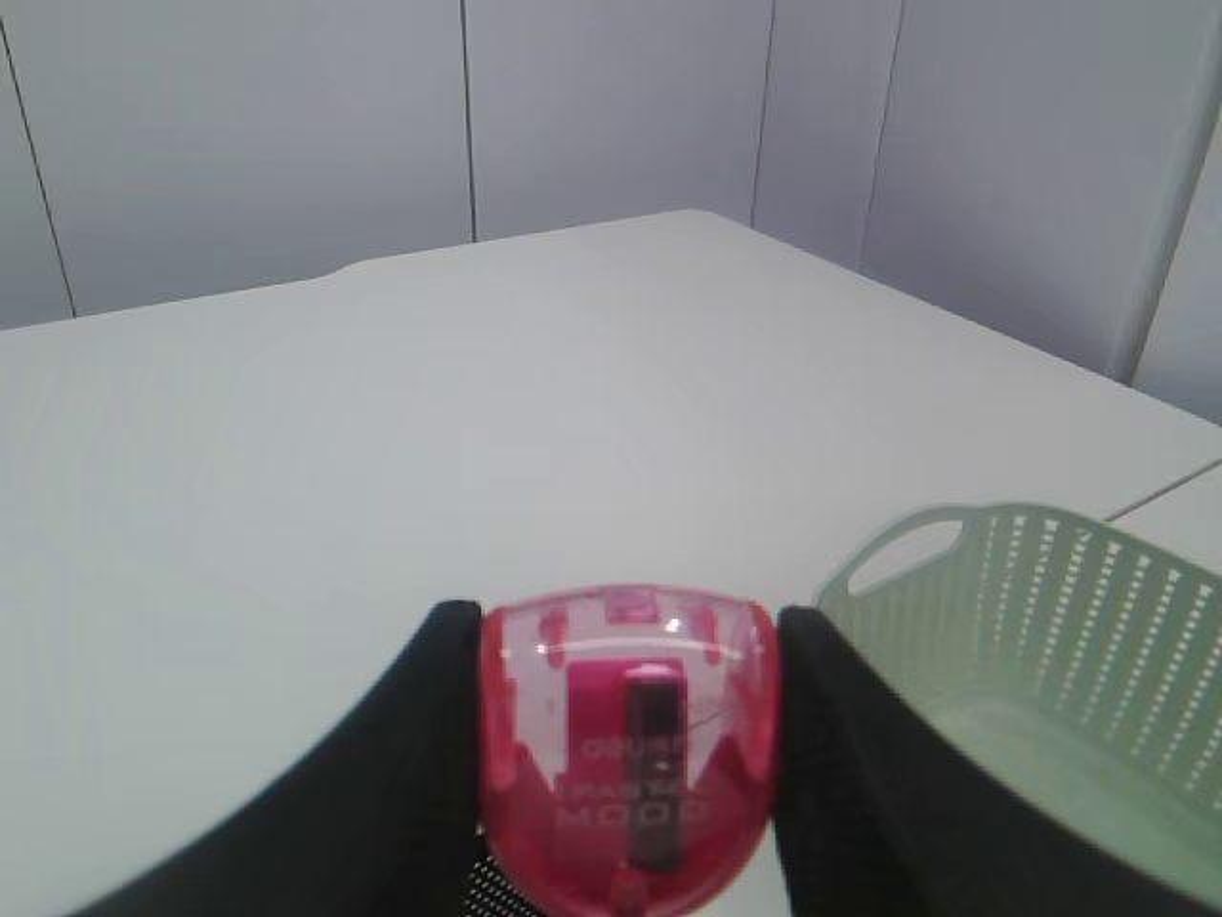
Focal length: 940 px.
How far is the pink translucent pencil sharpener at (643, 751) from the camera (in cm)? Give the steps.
Real span ~ 3.2 cm
Opposite edges: (482, 751), (774, 751)
Span in pixels = 774 - 482 = 292 px
Depth = focal length * real span / span in pixels = 940 * 3.2 / 292 = 10.3 cm
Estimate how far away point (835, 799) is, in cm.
8.7
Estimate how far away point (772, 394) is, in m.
0.651
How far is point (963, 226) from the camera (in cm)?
87.7
